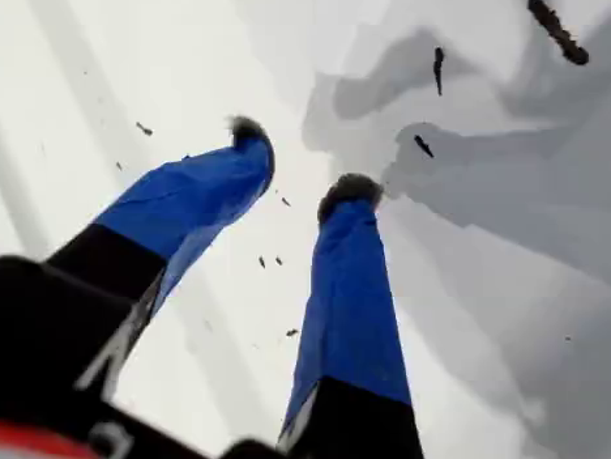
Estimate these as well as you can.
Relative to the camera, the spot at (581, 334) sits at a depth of 5.3 inches.
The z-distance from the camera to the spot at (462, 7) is 5.2 inches.
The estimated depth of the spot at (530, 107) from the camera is 5.0 inches.
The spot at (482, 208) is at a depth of 5.7 inches.
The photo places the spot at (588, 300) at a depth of 5.2 inches.
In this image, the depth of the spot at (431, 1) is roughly 5.4 inches.
